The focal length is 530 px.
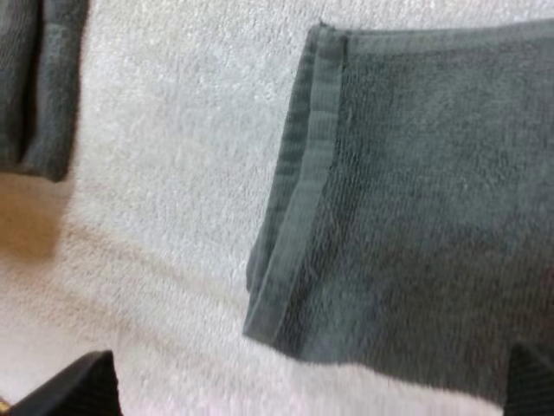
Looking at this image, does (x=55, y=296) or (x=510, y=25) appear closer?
(x=510, y=25)

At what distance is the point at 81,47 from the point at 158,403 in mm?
246

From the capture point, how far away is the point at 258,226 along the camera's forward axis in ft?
0.95

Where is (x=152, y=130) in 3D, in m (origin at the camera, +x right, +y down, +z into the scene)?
(-0.083, -0.054, 0.334)

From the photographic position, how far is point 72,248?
384 millimetres

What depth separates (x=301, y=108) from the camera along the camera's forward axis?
0.27 metres

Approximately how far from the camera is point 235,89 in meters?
0.30

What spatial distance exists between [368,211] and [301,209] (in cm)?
3.3

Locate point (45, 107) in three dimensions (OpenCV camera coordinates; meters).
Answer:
(-0.166, -0.075, 0.370)

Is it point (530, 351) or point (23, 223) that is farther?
point (23, 223)

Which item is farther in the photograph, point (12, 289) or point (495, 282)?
point (12, 289)

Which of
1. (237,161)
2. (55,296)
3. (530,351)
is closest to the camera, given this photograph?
(530,351)

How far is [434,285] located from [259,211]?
0.11m

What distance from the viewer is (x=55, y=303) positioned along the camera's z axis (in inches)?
15.66

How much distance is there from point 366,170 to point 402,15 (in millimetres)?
72

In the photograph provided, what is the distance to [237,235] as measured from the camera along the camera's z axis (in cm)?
29.9

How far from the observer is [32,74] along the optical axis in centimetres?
37.0

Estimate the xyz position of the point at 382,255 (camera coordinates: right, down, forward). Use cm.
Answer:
(4.4, 1.7, 23.3)

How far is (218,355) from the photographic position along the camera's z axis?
12.21 inches

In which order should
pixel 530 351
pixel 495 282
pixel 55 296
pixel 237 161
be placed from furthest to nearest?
1. pixel 55 296
2. pixel 237 161
3. pixel 495 282
4. pixel 530 351

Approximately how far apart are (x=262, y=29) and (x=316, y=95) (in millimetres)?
54

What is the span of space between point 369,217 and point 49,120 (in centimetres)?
25.0

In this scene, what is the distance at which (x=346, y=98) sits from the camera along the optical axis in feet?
0.83
